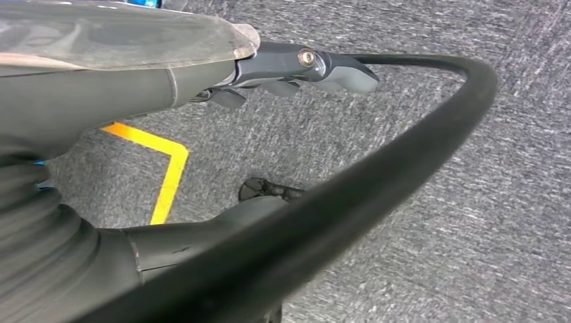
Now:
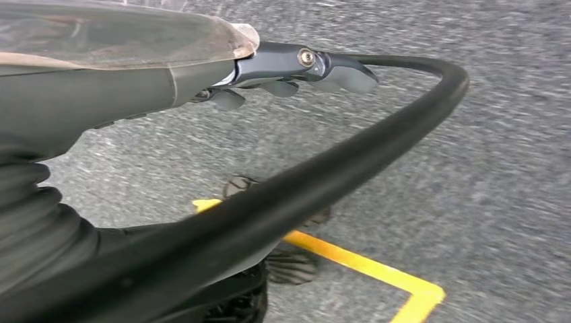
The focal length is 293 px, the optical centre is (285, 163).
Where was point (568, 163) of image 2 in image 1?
out of view
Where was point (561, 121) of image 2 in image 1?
out of view
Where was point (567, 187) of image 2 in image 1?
out of view
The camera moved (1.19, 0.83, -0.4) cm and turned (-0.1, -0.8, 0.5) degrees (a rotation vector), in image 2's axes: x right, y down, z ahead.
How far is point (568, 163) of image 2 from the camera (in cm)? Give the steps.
In image 1: out of view, so can't triangulate
Estimated depth ≈ 37.7 cm
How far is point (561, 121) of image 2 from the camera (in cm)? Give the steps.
In image 1: out of view, so can't triangulate
Estimated depth ≈ 37.0 cm
